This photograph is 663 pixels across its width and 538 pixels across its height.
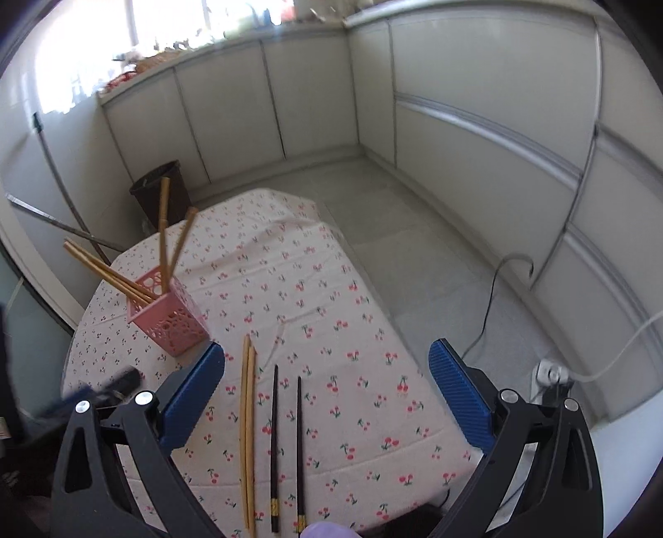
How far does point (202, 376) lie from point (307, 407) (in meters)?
0.195

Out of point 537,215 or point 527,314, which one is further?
point 527,314

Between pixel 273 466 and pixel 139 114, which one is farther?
pixel 139 114

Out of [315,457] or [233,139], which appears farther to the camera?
[233,139]

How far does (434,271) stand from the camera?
0.697 meters

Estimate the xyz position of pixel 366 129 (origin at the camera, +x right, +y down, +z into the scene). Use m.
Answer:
(0.193, -0.710, 1.101)

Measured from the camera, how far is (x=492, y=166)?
1.634 ft

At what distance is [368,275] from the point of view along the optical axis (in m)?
0.720

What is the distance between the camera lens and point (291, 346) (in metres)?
0.304

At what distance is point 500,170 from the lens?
1.566ft

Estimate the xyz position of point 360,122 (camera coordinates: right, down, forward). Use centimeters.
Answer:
(16.9, -77.1, 113.2)

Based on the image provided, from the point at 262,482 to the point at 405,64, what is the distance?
1.055 meters

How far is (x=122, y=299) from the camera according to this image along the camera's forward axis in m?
0.400

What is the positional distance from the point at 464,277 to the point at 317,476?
651mm

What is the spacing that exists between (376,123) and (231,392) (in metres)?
1.140

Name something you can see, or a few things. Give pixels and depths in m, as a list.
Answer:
- loose black chopsticks [274,447]: 0.216 m

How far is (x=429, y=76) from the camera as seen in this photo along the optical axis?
54.3 cm

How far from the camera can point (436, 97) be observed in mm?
567
